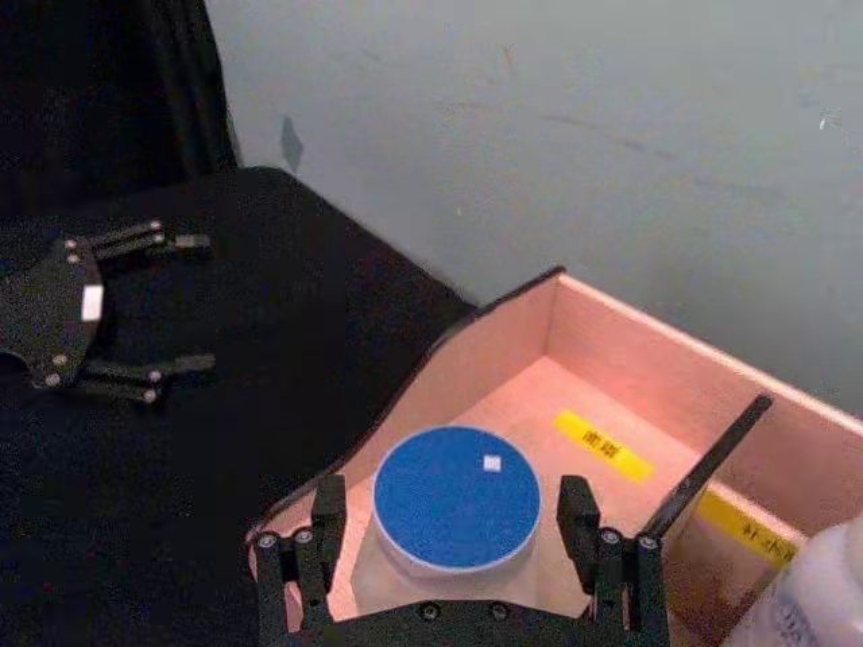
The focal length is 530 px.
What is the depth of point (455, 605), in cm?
10.3
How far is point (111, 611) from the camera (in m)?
0.276
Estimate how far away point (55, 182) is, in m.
0.763
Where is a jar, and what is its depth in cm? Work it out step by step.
Position in the image: (456, 495)
Endpoints: (370, 520), (538, 520)
Size in pixels = 538 − 370 = 168 px
True size ≈ 4.4 cm
Depth = focal length × true size / size in pixels = 530 × 4.4 / 168 = 13.9 cm
